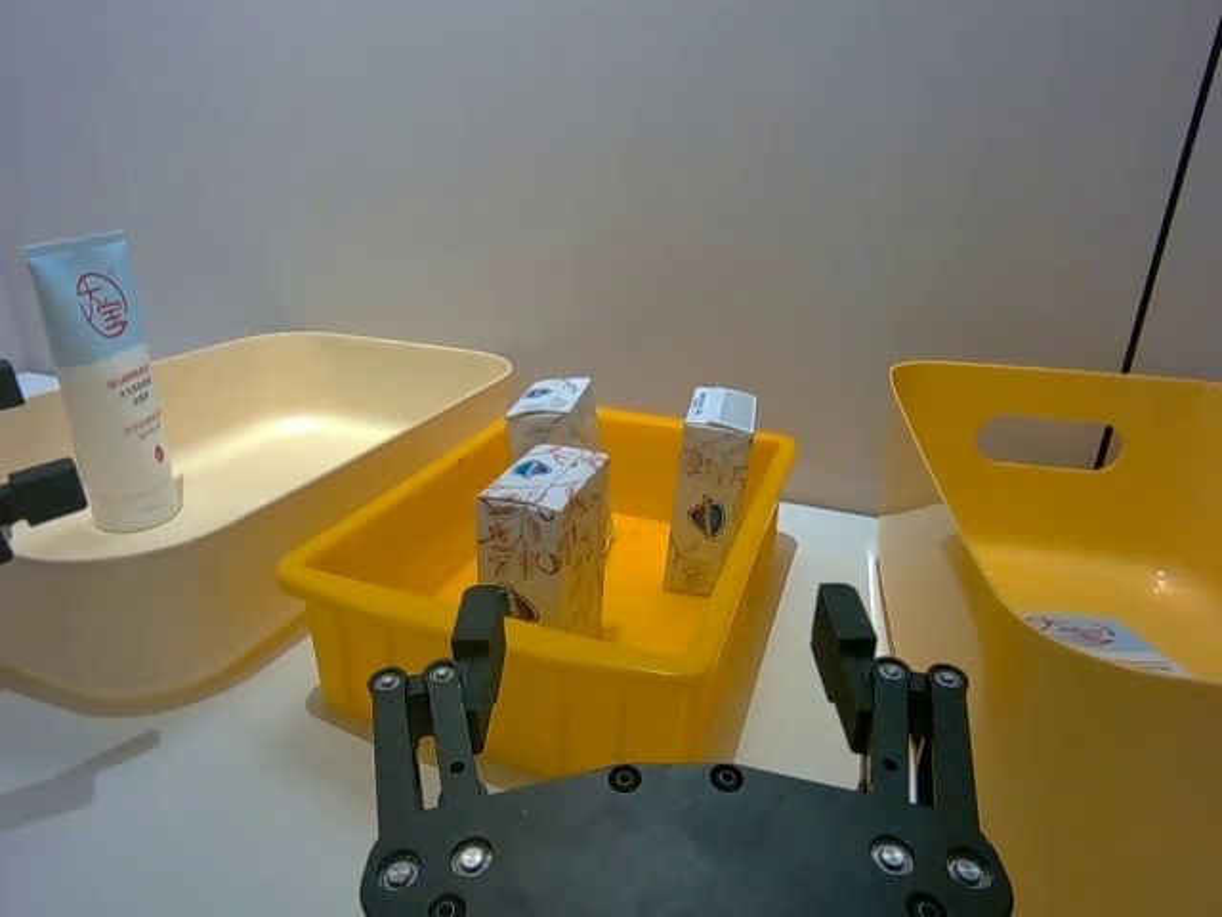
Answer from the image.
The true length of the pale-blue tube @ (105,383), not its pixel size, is 17.5 cm.
